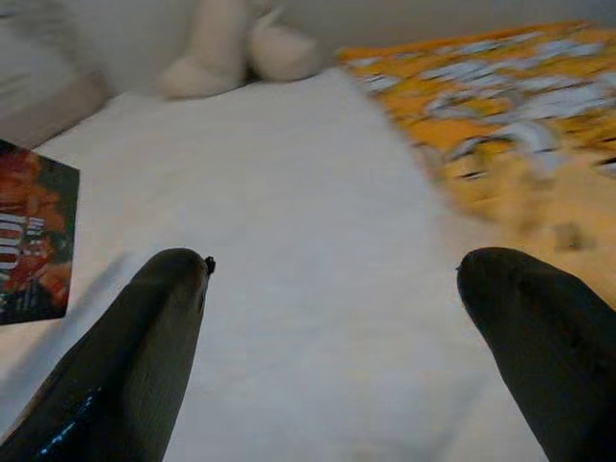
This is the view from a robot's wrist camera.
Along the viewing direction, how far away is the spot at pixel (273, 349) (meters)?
The spot at pixel (273, 349) sits about 0.290 m away.

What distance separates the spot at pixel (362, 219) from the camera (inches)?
About 16.6 in from the camera.

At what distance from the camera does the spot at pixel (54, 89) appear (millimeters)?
Roughly 962 mm.

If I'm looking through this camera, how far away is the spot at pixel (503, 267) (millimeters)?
Around 85 mm.

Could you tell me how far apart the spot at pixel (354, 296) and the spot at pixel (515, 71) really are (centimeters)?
73.3 cm

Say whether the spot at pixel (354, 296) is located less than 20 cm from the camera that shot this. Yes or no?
no

